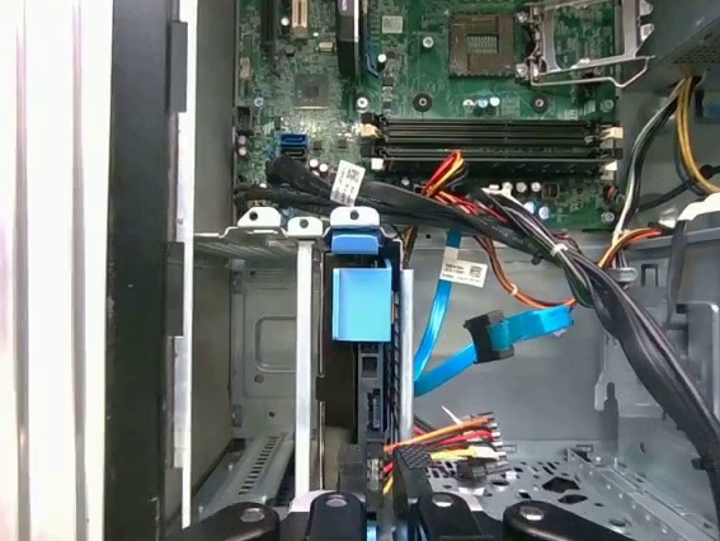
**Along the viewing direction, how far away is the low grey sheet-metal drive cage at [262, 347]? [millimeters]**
around 335 mm

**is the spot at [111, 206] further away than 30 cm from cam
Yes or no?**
no

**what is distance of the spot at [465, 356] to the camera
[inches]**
around 9.1 in

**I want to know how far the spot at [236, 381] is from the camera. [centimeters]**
around 33.2 cm

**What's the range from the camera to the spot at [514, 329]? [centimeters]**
around 15.6 cm

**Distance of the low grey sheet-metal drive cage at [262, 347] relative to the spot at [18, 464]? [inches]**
around 7.3 in

